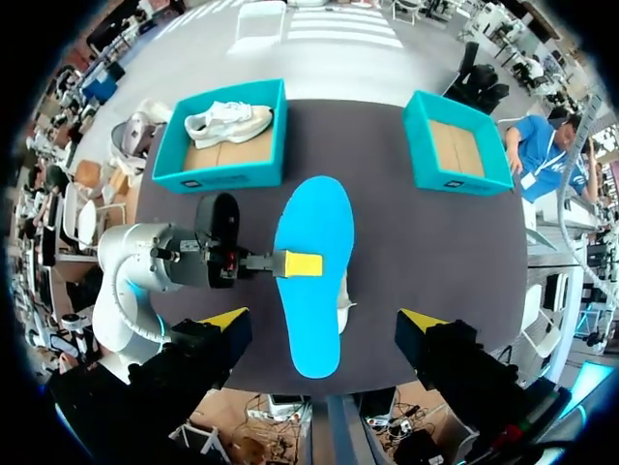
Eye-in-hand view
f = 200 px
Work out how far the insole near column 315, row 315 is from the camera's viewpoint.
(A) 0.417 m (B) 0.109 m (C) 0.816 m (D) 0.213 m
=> D
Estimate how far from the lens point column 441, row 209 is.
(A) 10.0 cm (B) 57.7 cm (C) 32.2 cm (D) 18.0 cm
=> B
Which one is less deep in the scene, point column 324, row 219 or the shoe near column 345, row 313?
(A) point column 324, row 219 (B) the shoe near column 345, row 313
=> A
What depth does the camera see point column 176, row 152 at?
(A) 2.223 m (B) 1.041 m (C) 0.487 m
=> C
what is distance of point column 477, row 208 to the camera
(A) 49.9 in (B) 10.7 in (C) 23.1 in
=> C
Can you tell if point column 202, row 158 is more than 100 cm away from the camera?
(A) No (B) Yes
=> A
